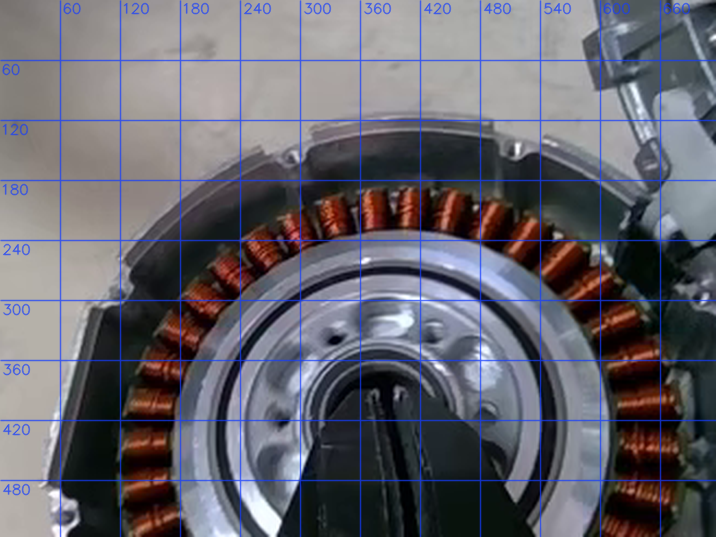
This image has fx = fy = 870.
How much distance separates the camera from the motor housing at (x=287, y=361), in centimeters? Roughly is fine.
11
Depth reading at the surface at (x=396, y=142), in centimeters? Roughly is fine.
13
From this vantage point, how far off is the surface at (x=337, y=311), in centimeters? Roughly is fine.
11
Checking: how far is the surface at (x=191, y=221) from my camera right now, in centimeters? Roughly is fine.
12
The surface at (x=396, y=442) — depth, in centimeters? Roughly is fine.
9
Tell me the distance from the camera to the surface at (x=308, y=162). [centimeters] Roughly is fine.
13
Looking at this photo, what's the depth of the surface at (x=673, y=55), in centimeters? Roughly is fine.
11
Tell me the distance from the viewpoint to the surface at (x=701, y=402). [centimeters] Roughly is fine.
11
